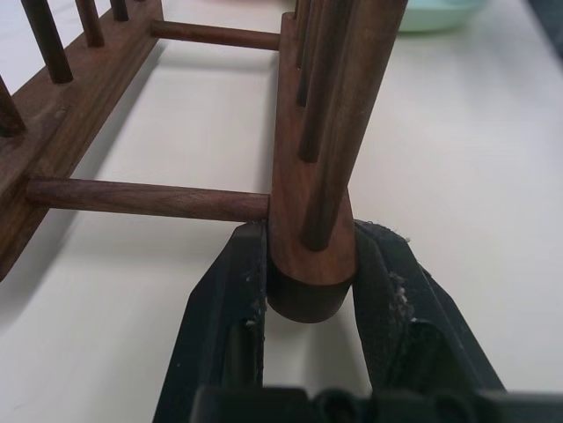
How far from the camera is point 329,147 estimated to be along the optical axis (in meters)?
0.066

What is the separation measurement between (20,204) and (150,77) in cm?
13.1

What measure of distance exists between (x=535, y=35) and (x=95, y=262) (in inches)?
14.07

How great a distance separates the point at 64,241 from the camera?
0.127 metres

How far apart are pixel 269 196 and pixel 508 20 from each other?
0.327 m

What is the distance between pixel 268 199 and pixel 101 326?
0.214ft

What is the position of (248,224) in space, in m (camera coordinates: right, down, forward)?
(-0.009, 0.003, 0.091)

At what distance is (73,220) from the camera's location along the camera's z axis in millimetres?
135

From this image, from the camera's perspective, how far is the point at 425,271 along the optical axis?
0.242ft

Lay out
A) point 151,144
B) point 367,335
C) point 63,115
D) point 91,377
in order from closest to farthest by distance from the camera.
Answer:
point 367,335 → point 91,377 → point 63,115 → point 151,144

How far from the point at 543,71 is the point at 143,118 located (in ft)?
0.885

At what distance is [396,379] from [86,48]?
0.175 meters

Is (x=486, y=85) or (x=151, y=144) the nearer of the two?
(x=151, y=144)

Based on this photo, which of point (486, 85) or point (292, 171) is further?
point (486, 85)

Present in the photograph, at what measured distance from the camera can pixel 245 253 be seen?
7.7 cm

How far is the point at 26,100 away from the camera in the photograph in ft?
0.413

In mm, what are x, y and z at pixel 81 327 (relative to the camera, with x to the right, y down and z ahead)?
(-62, 36, 106)

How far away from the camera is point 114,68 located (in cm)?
15.2

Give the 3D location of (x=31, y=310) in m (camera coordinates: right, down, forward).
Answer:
(-0.080, 0.031, 0.110)

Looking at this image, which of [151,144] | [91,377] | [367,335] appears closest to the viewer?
[367,335]

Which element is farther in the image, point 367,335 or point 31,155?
point 31,155

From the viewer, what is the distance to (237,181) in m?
0.154

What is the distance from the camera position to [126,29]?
171mm
